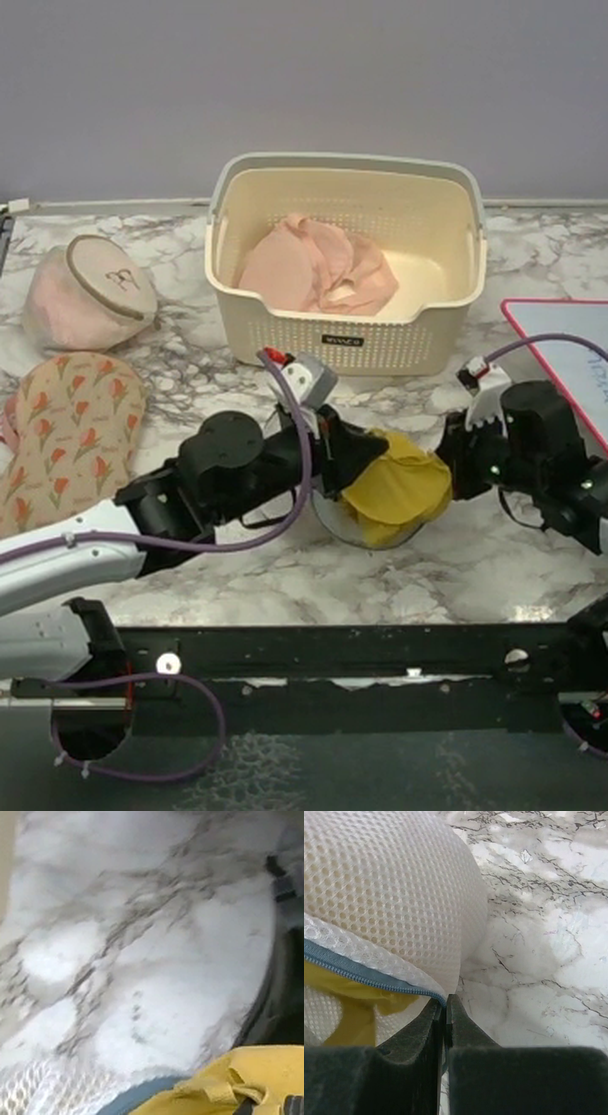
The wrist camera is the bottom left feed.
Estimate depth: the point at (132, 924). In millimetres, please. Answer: I'd say 478 millimetres.
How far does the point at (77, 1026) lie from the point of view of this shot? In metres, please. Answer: The point at (77, 1026) sits about 0.414 metres away.
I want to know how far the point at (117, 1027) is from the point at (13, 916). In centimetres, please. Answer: roughly 11.1 centimetres
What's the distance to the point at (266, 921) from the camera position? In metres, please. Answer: Its depth is about 0.513 metres.
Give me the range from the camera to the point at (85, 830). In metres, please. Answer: I'd say 0.529 metres.
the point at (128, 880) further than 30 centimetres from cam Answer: yes
